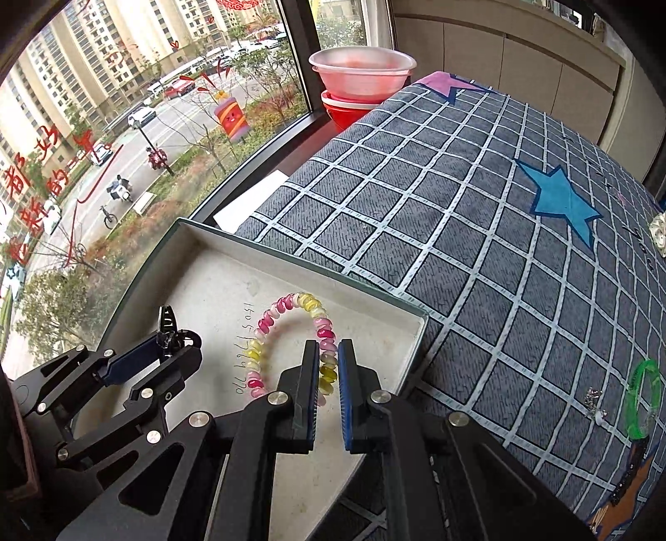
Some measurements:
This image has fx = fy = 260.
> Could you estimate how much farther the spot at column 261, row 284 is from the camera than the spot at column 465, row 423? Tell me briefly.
By about 12.0 centimeters.
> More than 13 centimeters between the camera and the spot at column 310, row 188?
yes
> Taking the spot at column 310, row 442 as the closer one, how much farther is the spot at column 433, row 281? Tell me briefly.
Close to 9.9 centimeters.
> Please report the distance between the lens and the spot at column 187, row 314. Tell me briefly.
18.3 centimeters from the camera.
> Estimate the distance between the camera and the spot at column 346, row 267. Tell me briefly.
Depth: 17.9 centimeters.
